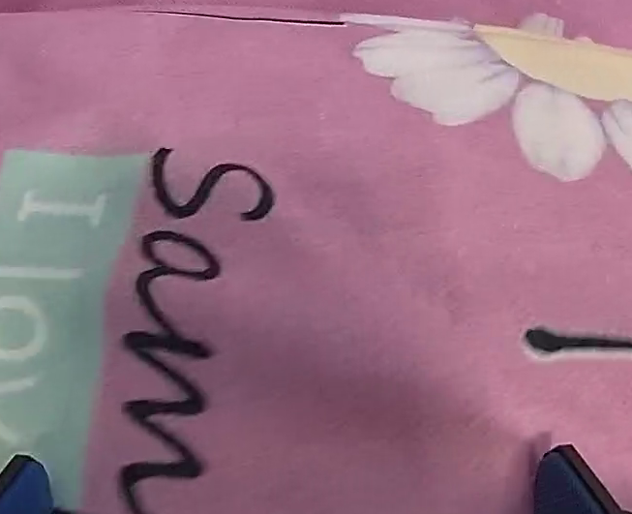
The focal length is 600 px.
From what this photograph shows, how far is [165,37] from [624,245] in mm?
173

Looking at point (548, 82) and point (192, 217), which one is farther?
point (548, 82)

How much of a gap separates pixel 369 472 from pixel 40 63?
0.600 ft

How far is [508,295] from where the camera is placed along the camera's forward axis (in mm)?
137

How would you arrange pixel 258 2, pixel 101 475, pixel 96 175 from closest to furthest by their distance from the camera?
pixel 101 475, pixel 96 175, pixel 258 2

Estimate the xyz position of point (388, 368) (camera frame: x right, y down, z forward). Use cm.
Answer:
(1.6, 2.4, 12.5)

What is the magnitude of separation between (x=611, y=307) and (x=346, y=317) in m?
0.067

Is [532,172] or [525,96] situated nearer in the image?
[532,172]

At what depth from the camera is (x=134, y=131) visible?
0.173 m

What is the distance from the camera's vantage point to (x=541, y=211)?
0.514 feet

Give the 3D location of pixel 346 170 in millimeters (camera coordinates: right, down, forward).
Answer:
(9, -24, 164)

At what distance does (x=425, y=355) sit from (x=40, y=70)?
0.168m

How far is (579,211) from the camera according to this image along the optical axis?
0.516ft

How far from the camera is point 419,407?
0.120 meters

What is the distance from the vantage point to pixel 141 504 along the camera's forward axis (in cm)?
10.6

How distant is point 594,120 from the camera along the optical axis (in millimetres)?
187

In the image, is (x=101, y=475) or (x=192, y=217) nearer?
(x=101, y=475)

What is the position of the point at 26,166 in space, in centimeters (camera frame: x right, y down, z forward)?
(-8.7, -2.9, 16.4)

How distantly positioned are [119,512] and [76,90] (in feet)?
0.465

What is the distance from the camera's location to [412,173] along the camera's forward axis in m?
0.165

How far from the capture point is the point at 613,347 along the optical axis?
128 mm

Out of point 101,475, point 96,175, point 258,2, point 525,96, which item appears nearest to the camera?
point 101,475

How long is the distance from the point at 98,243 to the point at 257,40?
10.4 cm
